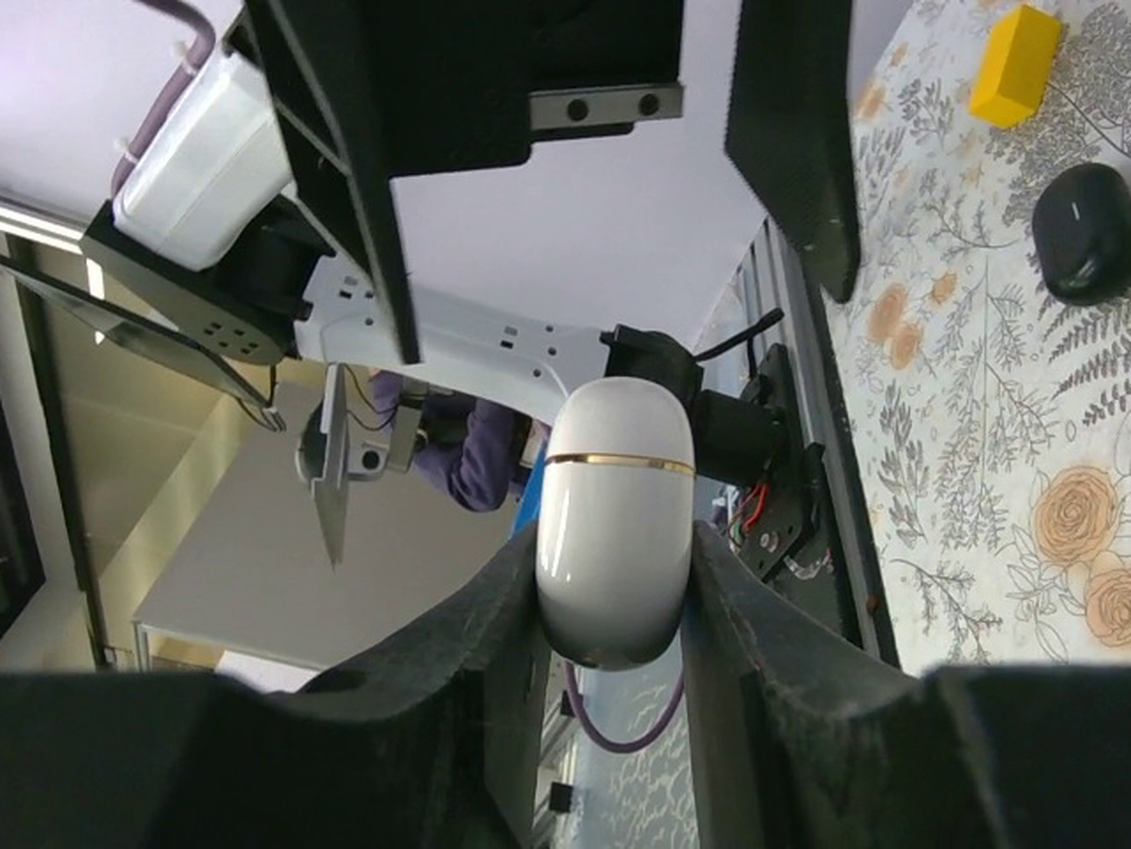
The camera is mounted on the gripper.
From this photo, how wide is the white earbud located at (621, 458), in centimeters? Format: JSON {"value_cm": 2.1}
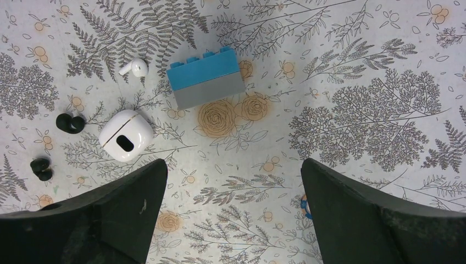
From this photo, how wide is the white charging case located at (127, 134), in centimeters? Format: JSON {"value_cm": 5.2}
